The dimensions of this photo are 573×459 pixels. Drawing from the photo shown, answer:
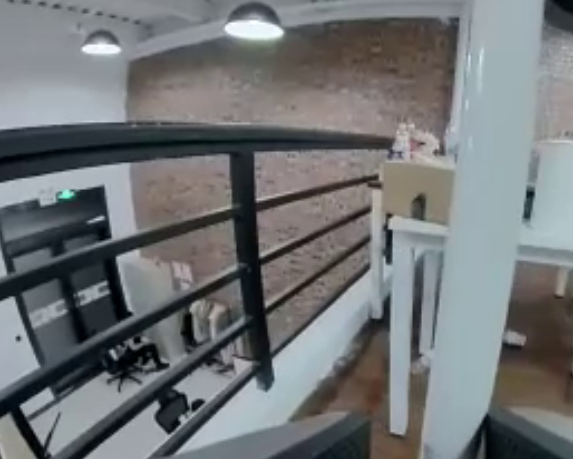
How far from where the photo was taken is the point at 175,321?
594.4 cm

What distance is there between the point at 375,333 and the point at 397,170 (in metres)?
1.11

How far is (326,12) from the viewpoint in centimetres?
368.8

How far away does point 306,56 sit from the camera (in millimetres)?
4015

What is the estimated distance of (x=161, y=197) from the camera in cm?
601.1

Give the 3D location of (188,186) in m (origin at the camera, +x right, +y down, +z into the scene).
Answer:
(-1.548, -0.674, 5.578)

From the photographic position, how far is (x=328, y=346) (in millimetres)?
1446

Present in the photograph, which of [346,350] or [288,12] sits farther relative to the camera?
[288,12]

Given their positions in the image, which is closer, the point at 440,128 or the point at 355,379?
the point at 355,379

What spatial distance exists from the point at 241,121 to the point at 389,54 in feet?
7.12

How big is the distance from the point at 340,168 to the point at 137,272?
4170 mm

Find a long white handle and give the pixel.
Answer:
(476, 206)

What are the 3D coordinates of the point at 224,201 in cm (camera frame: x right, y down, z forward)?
(-91.9, -40.6, 521.4)

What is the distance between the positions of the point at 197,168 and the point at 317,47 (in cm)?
254.1

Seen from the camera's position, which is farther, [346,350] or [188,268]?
[188,268]

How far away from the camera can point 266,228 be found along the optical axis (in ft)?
15.98

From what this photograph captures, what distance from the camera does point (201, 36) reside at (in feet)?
15.64

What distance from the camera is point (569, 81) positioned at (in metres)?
2.40
